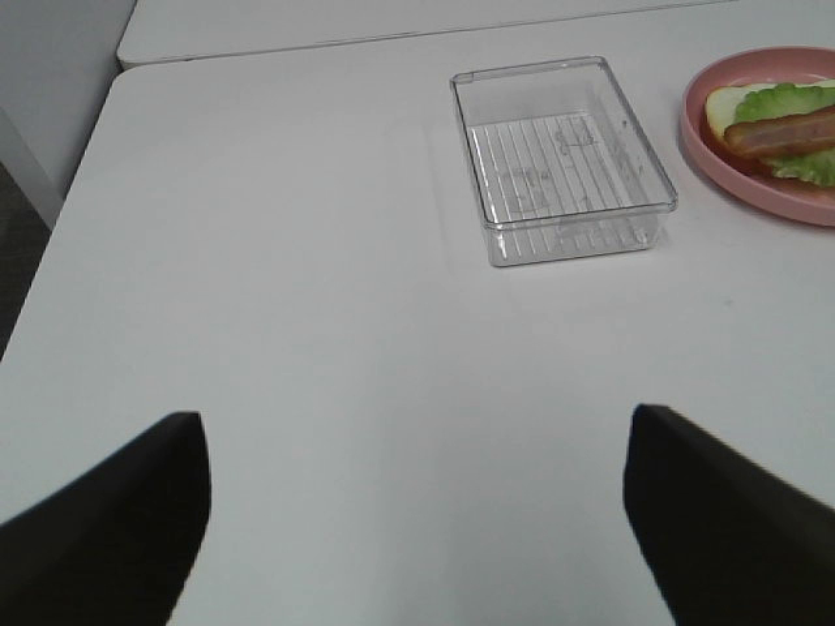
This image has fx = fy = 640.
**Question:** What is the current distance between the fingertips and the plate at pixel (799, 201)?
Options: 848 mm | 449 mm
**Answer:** 449 mm

